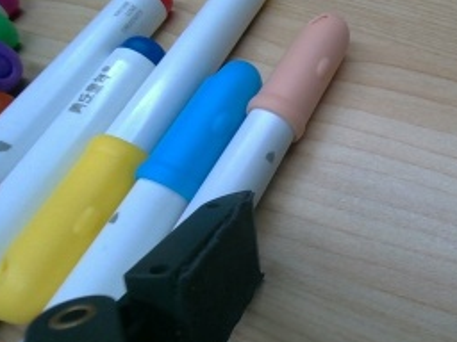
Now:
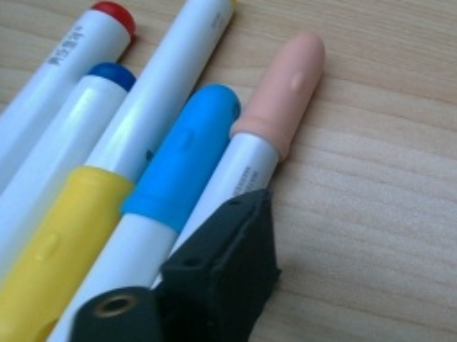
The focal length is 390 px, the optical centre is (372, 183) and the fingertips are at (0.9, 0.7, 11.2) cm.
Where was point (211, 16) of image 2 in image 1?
out of view
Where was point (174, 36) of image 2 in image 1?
[205, 15]
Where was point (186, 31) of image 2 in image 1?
[217, 11]
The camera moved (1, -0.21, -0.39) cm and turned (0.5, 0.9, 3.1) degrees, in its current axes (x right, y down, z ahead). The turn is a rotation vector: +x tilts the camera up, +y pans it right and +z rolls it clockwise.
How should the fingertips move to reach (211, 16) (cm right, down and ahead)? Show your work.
Same point in image 1: out of view, so can't triangulate
Depth ≈ 13.7 cm
Right of the camera = (x − centre x) × depth ÷ focal length = (211 − 372) × 13.7 ÷ 390 = -5.7 cm
Down from the camera = (y − centre y) × depth ÷ focal length = (16 − 183) × 13.7 ÷ 390 = -5.9 cm
From the fingertips = (right, down, depth) − fingertips = (-5.7, -5.9, 13.7) − (0.9, 0.7, 11.2) = (-6.6, -6.6, 2.5) cm
Would closing now pinch that exact spot? no
